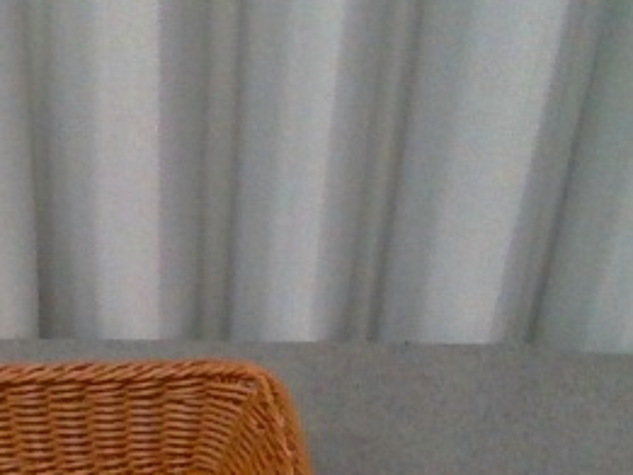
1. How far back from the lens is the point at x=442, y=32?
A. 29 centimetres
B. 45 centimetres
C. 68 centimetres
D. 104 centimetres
C.
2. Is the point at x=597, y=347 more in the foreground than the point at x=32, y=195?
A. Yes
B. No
B.
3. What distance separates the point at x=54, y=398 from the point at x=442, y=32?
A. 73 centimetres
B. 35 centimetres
B.
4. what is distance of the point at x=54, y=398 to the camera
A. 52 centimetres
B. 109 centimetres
A.
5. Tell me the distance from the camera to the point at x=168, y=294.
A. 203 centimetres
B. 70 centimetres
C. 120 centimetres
B.
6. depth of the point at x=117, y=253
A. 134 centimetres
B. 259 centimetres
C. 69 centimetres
C.
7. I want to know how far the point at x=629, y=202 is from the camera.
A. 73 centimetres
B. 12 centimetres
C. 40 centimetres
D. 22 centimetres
A.
